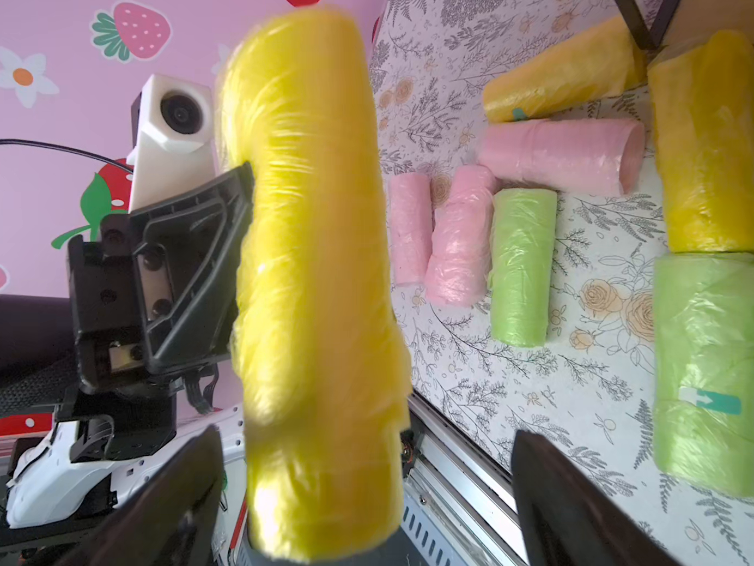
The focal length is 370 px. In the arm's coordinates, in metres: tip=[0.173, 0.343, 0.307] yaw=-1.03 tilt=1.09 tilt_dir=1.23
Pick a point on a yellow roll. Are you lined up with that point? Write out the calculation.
Yellow roll: pixel (320, 355)
Spot straight below the gripper: (654, 405)
Offset right in the image ~ -0.002 m
Offset up in the image ~ 0.024 m
Image right, in the arm's axes = (cos(yaw), sin(yaw)) = (cos(-1.03), sin(-1.03)) = (0.515, -0.857)
Image up, in the arm's axes = (-sin(yaw), cos(yaw)) = (0.857, 0.515)
Move = offset right * image right + offset up * image up = -0.002 * (0.515, -0.857) + 0.024 * (0.857, 0.515) = (0.020, 0.014) m
Target = tip + move = (0.173, 0.343) + (0.020, 0.014) = (0.193, 0.357) m
Length of the move = sqrt(0.020**2 + 0.014**2) = 0.024 m
Lined up (within 0.02 m)? 0.024 >= 0.02, so no
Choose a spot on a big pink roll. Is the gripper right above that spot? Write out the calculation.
Big pink roll: pixel (585, 155)
Spot straight below the gripper: (654, 405)
Offset right in the image ~ -0.012 m
Offset up in the image ~ 0.182 m
Image right, in the arm's axes = (cos(yaw), sin(yaw)) = (cos(-1.03), sin(-1.03)) = (0.515, -0.857)
Image up, in the arm's axes = (-sin(yaw), cos(yaw)) = (0.857, 0.515)
Move = offset right * image right + offset up * image up = -0.012 * (0.515, -0.857) + 0.182 * (0.857, 0.515) = (0.150, 0.104) m
Target = tip + move = (0.173, 0.343) + (0.150, 0.104) = (0.323, 0.447) m
Length of the move = sqrt(0.150**2 + 0.104**2) = 0.183 m
Lined up (within 0.02 m)? 0.183 >= 0.02, so no
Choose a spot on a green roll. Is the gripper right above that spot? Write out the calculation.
Green roll: pixel (716, 294)
Spot straight below the gripper: (654, 405)
Offset right in the image ~ 0.045 m
Offset up in the image ~ 0.066 m
Image right, in the arm's axes = (cos(yaw), sin(yaw)) = (cos(-1.03), sin(-1.03)) = (0.515, -0.857)
Image up, in the arm's axes = (-sin(yaw), cos(yaw)) = (0.857, 0.515)
Move = offset right * image right + offset up * image up = 0.045 * (0.515, -0.857) + 0.066 * (0.857, 0.515) = (0.080, -0.005) m
Target = tip + move = (0.173, 0.343) + (0.080, -0.005) = (0.253, 0.338) m
Length of the move = sqrt(0.080**2 + (-0.005)**2) = 0.080 m
Lined up (within 0.02 m)? 0.080 >= 0.02, so no
